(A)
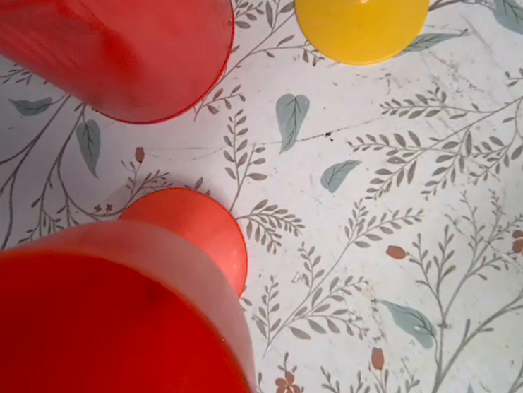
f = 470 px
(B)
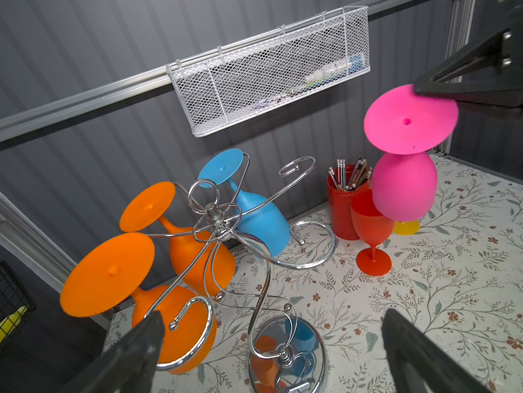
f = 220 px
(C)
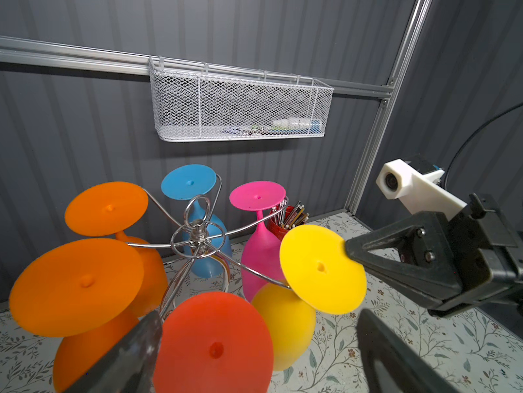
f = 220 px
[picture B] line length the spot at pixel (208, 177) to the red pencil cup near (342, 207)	0.339 m
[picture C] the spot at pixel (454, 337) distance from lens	0.532 m
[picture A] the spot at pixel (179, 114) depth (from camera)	0.271 m
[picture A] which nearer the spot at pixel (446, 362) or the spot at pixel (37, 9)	the spot at pixel (37, 9)
